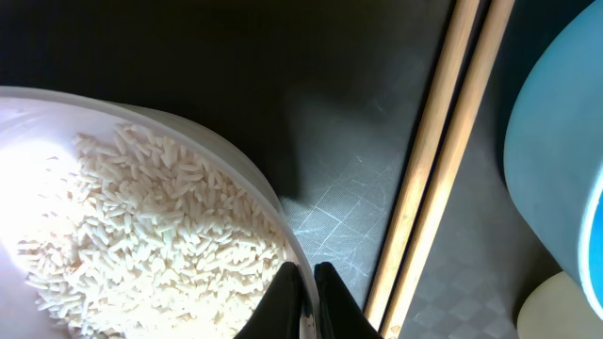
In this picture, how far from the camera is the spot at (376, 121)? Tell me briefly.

From the viewpoint of this photo, the spot at (376, 121) is 10.5 centimetres away.

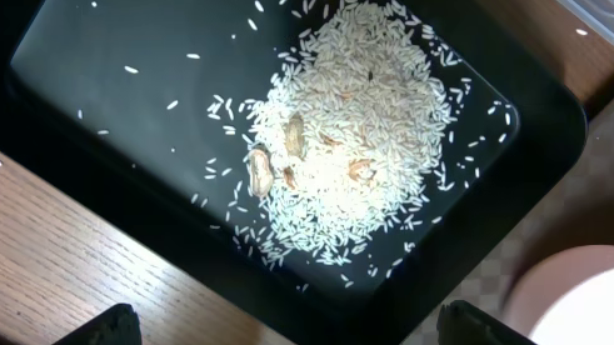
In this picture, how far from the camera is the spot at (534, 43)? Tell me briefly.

From the viewpoint of this photo, the spot at (534, 43) is 23.1 centimetres away.

